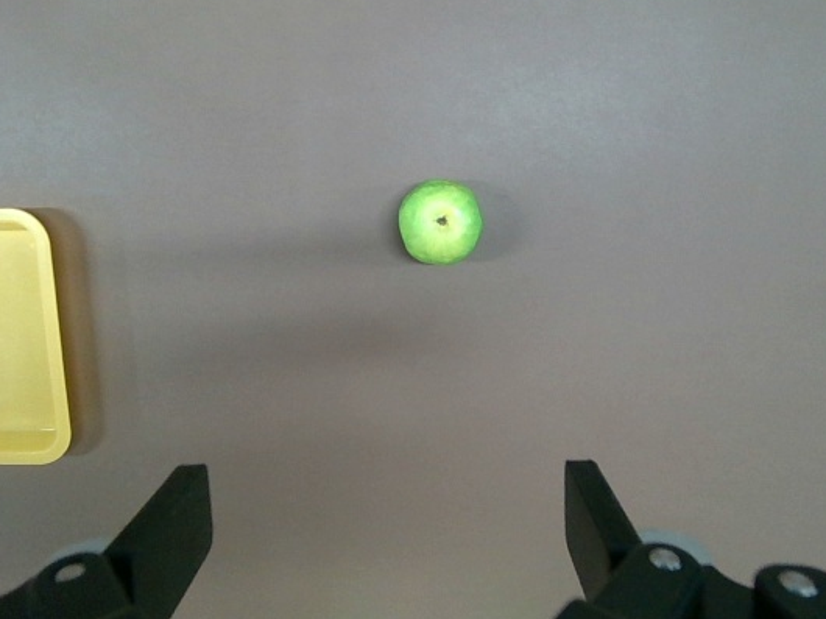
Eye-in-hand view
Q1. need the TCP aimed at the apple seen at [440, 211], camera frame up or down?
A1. up

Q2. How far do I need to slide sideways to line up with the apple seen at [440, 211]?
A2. right: 2.5 cm

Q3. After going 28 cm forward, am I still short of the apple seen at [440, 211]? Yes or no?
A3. yes

